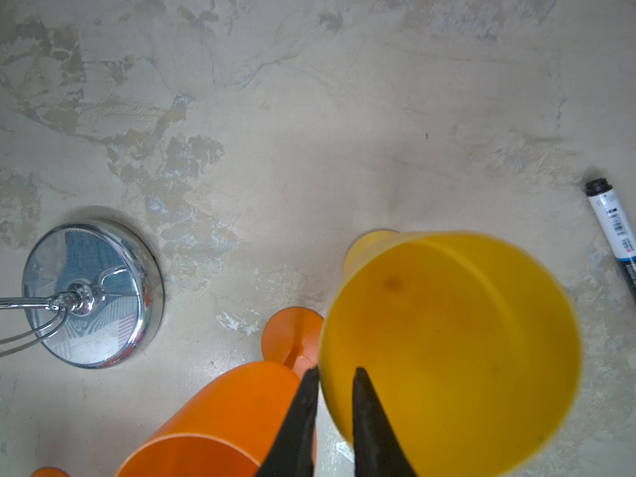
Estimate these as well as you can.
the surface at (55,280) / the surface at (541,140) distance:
19.0 inches
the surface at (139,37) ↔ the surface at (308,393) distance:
13.8 inches
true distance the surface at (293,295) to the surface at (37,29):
14.6 inches
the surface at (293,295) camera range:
10.6 inches
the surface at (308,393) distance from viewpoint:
3.2 inches
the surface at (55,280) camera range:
11.5 inches
